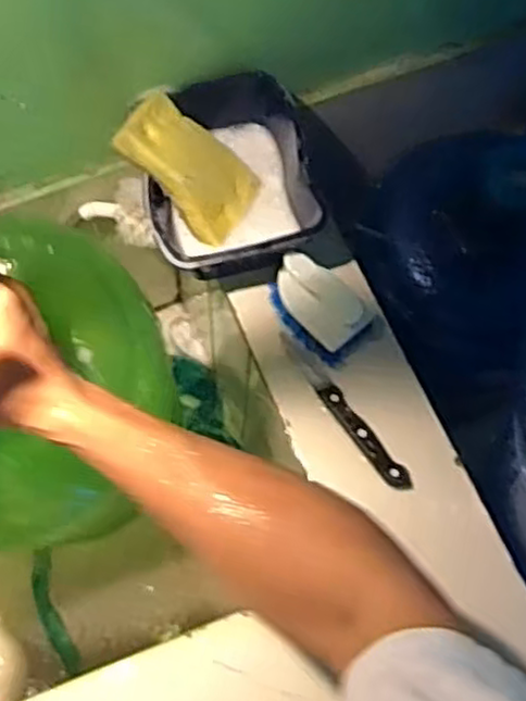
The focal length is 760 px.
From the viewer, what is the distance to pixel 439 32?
87.2 cm

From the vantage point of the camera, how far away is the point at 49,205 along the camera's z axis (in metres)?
0.82

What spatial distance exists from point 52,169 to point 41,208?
0.04 metres

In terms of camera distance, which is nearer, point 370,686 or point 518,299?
point 370,686

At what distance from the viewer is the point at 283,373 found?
75.1 centimetres

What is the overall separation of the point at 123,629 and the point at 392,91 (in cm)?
76.6

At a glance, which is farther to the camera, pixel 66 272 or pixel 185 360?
pixel 185 360

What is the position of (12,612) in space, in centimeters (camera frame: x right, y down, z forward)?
(-33.4, 34.9, 100.7)

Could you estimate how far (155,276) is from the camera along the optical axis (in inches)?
45.40

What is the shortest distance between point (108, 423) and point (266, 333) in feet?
1.09

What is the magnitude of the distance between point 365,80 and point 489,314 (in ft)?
1.11

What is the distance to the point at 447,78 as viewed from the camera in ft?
3.02

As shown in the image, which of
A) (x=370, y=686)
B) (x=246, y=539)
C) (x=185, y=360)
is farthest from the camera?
(x=185, y=360)

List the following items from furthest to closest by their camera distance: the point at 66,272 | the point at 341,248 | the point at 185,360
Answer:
the point at 185,360 > the point at 341,248 > the point at 66,272

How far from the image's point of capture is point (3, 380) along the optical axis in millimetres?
440

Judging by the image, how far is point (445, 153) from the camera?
716 mm

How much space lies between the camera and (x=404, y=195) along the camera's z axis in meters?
0.76

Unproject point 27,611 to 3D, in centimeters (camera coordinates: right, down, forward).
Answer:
(-31.5, 34.8, 101.0)

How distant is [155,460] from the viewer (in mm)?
438

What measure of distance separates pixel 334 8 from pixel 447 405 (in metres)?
0.42

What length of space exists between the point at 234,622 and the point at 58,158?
1.641 ft

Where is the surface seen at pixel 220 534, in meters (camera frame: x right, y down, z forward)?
(-0.025, 0.103, 0.431)

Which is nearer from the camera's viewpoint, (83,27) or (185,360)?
(83,27)
